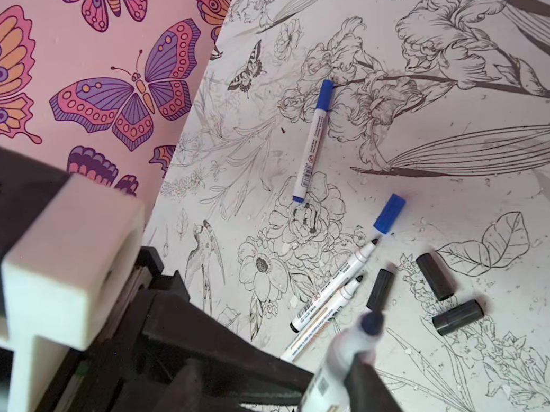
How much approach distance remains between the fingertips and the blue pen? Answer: 334 millimeters
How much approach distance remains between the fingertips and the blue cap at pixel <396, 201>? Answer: 217 millimeters
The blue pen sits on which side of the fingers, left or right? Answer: right
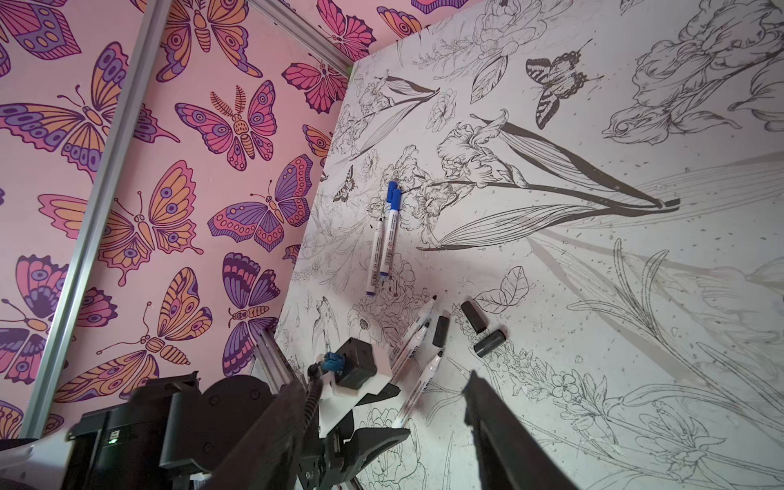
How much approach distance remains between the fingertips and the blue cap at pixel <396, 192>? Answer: 386 millimeters
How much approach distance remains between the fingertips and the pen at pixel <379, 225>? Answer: 381 millimeters
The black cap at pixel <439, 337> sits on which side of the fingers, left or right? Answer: right
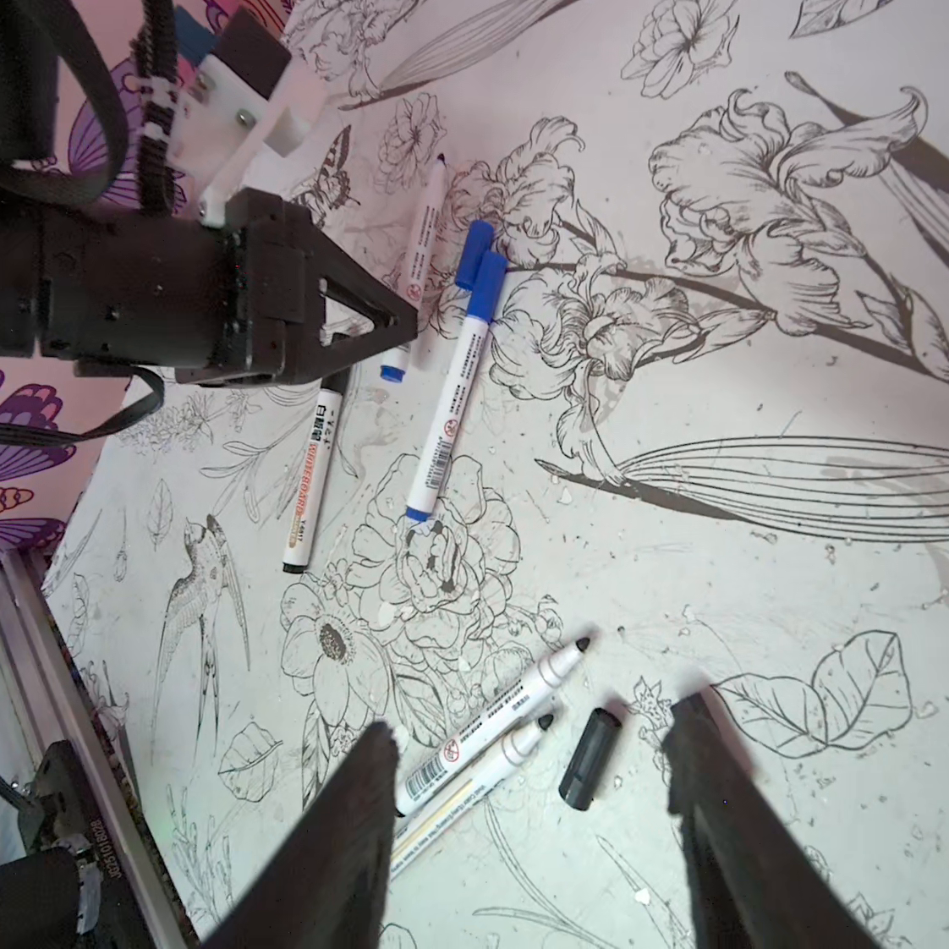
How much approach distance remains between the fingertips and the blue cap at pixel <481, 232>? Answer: 259 millimeters
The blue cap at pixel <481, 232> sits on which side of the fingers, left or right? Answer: left
